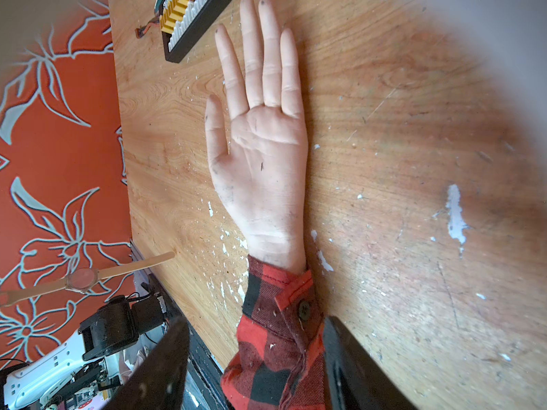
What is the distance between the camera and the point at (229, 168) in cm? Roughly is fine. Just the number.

19

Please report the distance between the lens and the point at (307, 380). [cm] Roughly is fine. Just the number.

19

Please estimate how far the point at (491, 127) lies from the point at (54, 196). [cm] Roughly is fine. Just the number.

82

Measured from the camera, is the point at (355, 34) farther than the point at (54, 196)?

no

